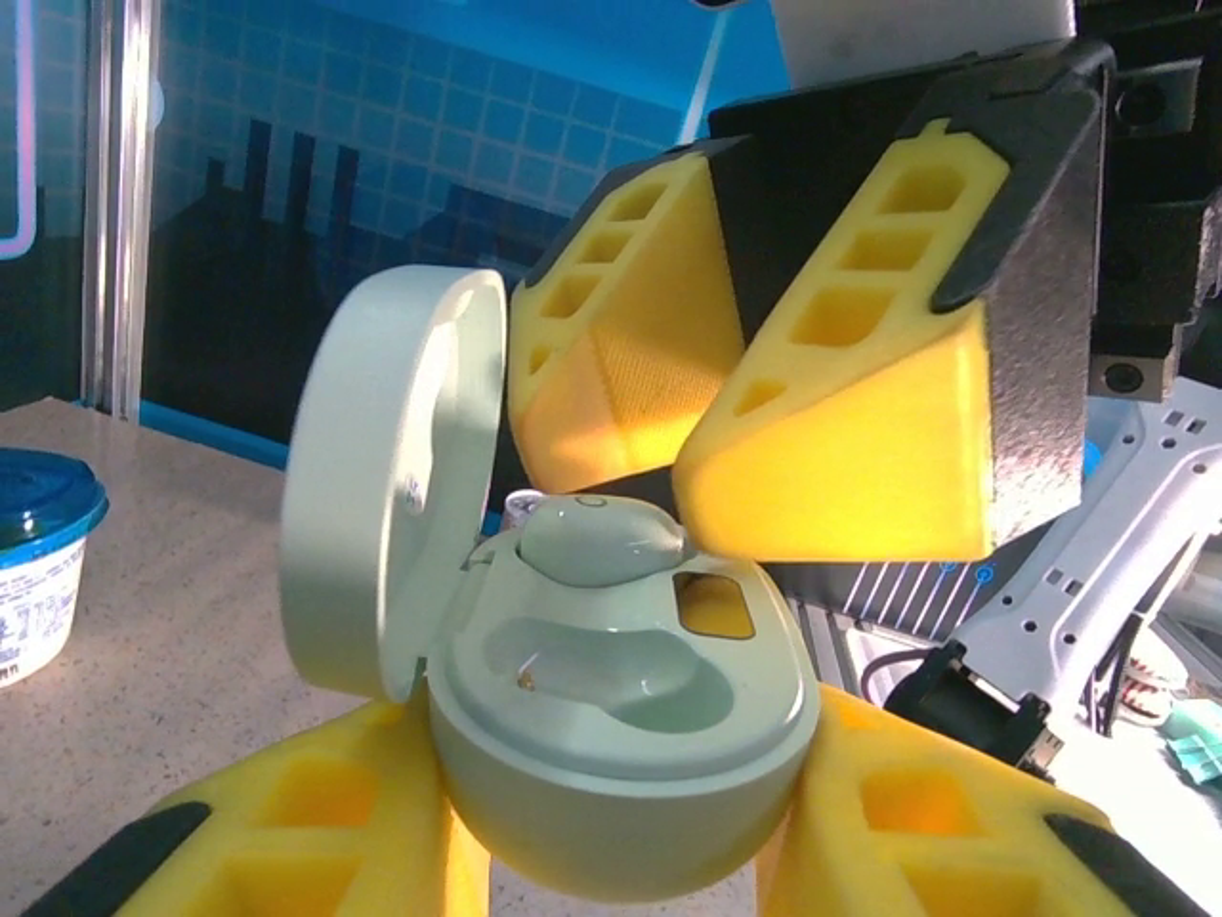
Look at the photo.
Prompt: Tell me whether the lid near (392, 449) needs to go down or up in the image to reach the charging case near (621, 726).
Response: Down

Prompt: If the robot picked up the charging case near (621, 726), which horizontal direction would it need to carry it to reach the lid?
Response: Left

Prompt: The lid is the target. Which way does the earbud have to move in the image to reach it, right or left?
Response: Left

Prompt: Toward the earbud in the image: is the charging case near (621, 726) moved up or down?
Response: Up

